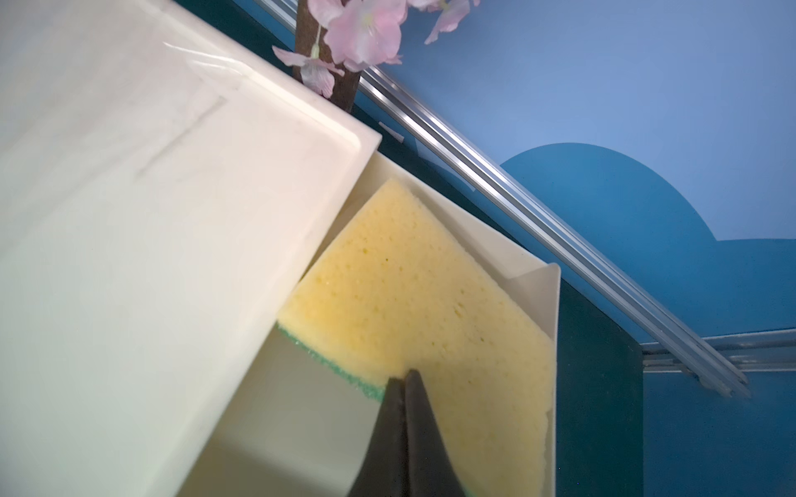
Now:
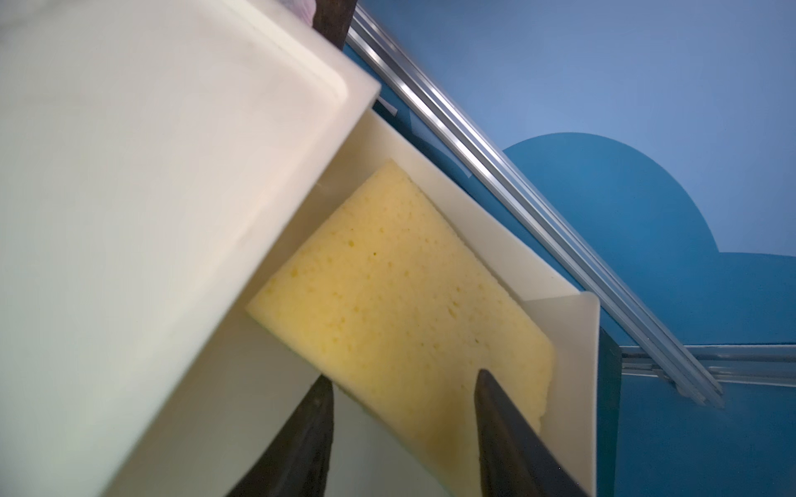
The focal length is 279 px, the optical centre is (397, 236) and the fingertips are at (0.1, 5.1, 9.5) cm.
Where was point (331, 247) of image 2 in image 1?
[348, 255]
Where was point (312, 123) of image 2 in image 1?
[341, 169]
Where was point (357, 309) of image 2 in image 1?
[377, 309]
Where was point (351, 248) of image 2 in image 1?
[365, 255]
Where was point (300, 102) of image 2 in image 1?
[329, 154]
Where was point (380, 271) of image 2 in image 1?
[393, 275]
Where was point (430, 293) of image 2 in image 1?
[438, 294]
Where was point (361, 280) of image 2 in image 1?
[377, 283]
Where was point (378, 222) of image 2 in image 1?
[387, 231]
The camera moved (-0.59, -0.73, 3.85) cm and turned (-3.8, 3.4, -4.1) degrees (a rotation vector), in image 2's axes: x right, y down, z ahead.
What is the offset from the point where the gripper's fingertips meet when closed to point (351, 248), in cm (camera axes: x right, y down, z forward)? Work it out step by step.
Same point in image 1: (365, 255)
Lens distortion: small, but non-square pixels can throw off triangulation
Estimated depth ≈ 10.4 cm
Right of the camera = (x − centre x) × depth / focal length = (351 − 397) × 10.4 / 279 = -1.7 cm
Down from the camera = (y − centre y) × depth / focal length = (248 − 236) × 10.4 / 279 = 0.4 cm
From the fingertips = (right, down, depth) − fingertips = (-1.7, 0.4, 10.4) − (0.1, 5.1, 9.5) = (-1.8, -4.7, 0.9) cm
Between the fingers? no
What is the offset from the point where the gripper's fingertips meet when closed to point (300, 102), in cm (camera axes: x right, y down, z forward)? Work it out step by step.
Same point in image 1: (329, 154)
Lens distortion: small
Corrected for the turn = (329, 154) rotated by (3.8, -3.4, 4.1) degrees = (316, 126)
Shift in y = 126 − 102 = 24 px
Pixels from centre = 126 − 236 = -110 px
Depth = (focal length × move down − pixels from centre × move ahead) / shift = (279 × (-0.73) − (-110) × 3.85) / 24 = (-203.67 − (-423.5)) / 24 = 219.83 / 24 = 9.2 cm
Right of the camera ≈ -3.2 cm
Down from the camera ≈ -4.1 cm
From the fingertips = (right, down, depth) − fingertips = (-3.2, -4.1, 9.2) − (0.1, 5.1, 9.5) = (-3.3, -9.2, -0.3) cm
Between the fingers? no
